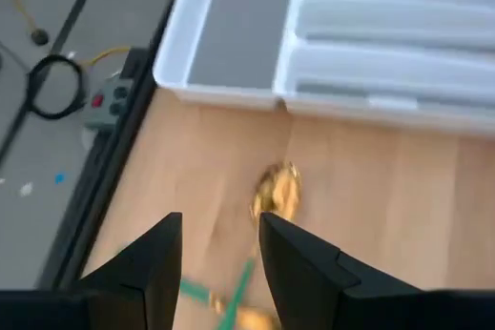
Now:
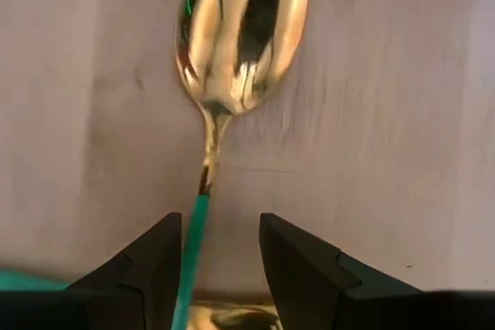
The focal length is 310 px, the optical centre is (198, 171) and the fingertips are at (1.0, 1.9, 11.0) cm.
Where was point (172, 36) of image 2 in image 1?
[249, 200]
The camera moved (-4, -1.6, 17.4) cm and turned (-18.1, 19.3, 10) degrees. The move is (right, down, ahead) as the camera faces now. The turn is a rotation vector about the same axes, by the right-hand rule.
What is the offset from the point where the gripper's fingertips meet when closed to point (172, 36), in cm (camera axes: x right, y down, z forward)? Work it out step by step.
Same point in image 1: (249, 200)
Lens distortion: small
Corrected for the turn = (249, 200) rotated by (18.1, -19.3, -10) degrees = (139, 100)
Shift in y = 100 − 36 = 64 px
Pixels from centre = 100 − 171 = -71 px
Depth = (focal length × move down − pixels from centre × move ahead) ÷ shift = (310 × (-1.6) − (-71) × 17.4) ÷ 64 = (-496 − (-1235.4)) ÷ 64 = 739.4 ÷ 64 = 11.6 cm
Right of the camera = (x − centre x) × depth ÷ focal length = (172 − 198) × 11.6 ÷ 310 = -1.0 cm
Down from the camera = (y − centre y) × depth ÷ focal length = (36 − 171) × 11.6 ÷ 310 = -5.1 cm
Offset = (right, down, depth) − fingertips = (-1.0, -5.1, 11.6) − (1.0, 1.9, 11.0) = (-2.0, -7.0, 0.6) cm
Between the fingers? no
